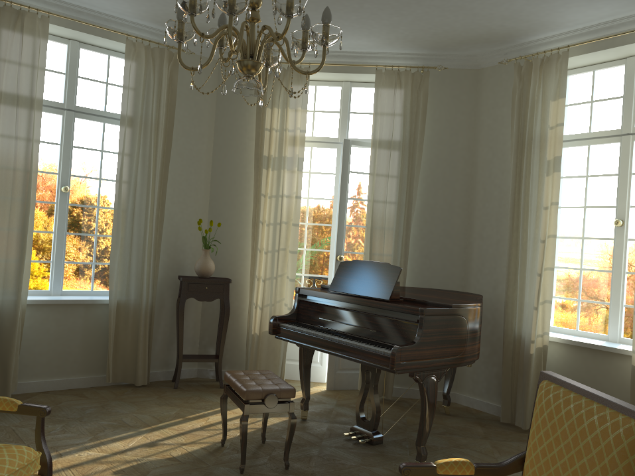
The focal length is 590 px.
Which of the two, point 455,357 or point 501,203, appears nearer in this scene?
point 455,357

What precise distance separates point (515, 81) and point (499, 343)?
2530 mm

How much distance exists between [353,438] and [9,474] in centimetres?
278

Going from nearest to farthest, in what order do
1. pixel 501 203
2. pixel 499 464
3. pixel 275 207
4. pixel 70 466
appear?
pixel 499 464 → pixel 70 466 → pixel 501 203 → pixel 275 207

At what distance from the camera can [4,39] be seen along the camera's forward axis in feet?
16.6

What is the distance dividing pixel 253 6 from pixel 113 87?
4.18m

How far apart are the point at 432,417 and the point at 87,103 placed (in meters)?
4.50

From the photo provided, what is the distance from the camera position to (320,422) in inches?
201

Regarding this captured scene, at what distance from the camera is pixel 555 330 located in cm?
561

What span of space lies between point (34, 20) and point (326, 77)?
292 cm

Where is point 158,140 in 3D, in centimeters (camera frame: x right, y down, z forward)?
(-159, -98, 591)

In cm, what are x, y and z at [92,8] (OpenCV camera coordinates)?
(-211, -215, 555)

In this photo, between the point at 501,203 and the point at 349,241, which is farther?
the point at 349,241

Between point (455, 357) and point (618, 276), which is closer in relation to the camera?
point (455, 357)

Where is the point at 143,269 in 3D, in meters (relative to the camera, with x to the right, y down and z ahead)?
(-1.72, 0.31, 5.83)

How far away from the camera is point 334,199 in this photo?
6.61 m

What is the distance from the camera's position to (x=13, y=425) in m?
4.52

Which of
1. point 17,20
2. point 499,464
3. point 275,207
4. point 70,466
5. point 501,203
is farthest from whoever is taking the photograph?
point 275,207

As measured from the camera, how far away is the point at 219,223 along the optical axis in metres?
6.11

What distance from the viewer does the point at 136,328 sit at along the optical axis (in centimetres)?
586

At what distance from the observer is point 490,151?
5.97 m

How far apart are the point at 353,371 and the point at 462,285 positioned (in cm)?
149

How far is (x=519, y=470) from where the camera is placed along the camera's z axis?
91.9 inches
